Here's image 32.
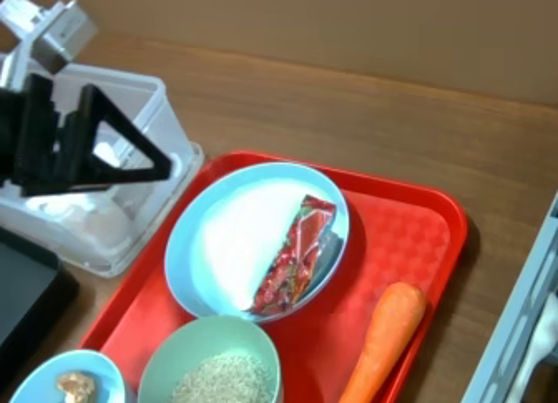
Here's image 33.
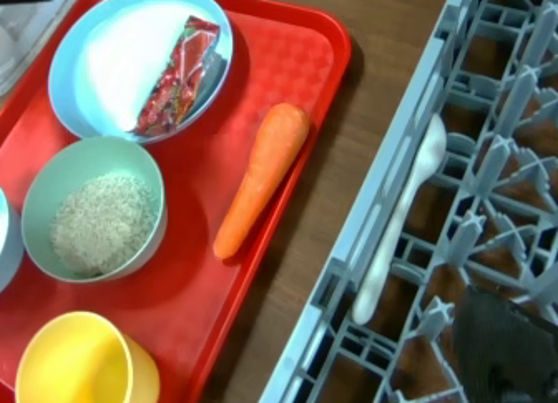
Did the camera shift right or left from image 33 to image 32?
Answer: left
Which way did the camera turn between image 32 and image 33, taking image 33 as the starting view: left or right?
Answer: left
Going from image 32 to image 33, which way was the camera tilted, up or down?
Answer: down
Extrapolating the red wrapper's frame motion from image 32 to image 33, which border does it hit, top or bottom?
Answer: top
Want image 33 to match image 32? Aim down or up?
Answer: up
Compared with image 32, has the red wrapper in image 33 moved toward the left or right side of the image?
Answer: left
